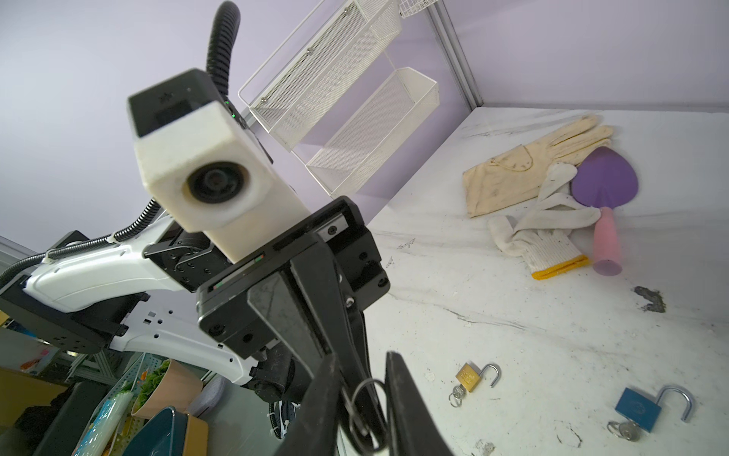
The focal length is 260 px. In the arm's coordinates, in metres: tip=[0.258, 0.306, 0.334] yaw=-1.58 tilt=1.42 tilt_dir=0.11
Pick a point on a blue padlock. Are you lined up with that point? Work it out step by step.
Blue padlock: pixel (636, 407)
Going straight down, the gripper lands at: (368, 374)
Error right in the image: about 0.104 m
Error up in the image: about 0.045 m (measured parallel to the ground, though from here the point appears below the landing spot)
Image right, in the arm's axes = (cos(yaw), sin(yaw)) = (cos(-1.58), sin(-1.58)) = (-0.009, -1.000)
Image up, in the arm's axes = (-sin(yaw), cos(yaw)) = (1.000, -0.009)
Move = error right * image right + error up * image up = 0.104 * (-0.009, -1.000) + 0.045 * (1.000, -0.009) = (0.044, -0.104) m
Target = tip + move = (0.258, 0.306) + (0.044, -0.104) = (0.302, 0.202) m
Length of the move = sqrt(0.044^2 + (-0.104)^2) = 0.113 m
Lined up (within 0.02 m)? 0.113 >= 0.02, so no
